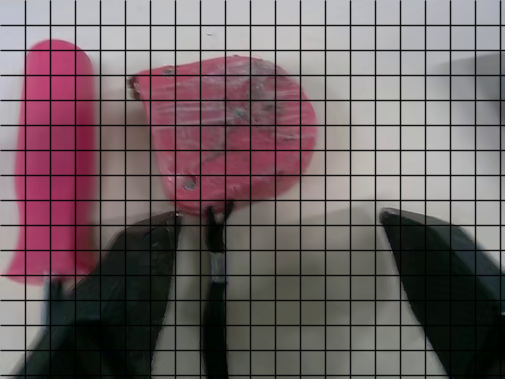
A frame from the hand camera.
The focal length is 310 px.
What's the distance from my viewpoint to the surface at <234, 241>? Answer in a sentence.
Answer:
From the lens, the surface at <234, 241> is about 10.4 cm away.
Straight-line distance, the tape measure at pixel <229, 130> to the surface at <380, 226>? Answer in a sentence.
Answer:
The straight-line distance between the tape measure at pixel <229, 130> and the surface at <380, 226> is 6.2 cm.
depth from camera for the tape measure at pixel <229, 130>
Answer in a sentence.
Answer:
The camera's distance to the tape measure at pixel <229, 130> comes out to 10.3 cm.
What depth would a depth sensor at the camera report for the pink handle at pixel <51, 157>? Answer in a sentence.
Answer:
Looking through the camera, the pink handle at pixel <51, 157> is about 9.7 cm away.
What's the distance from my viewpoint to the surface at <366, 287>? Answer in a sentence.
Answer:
The surface at <366, 287> lies at roughly 9.9 cm from the camera.
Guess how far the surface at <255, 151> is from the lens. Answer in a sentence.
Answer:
The distance between the lens and the surface at <255, 151> is 10.0 cm.
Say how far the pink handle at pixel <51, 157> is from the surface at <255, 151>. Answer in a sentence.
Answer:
The vector from the pink handle at pixel <51, 157> to the surface at <255, 151> has a length of 6.5 cm.
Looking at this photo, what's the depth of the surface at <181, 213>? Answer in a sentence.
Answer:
The surface at <181, 213> lies at roughly 10.5 cm from the camera.
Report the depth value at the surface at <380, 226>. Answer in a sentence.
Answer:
The surface at <380, 226> lies at roughly 10.8 cm from the camera.
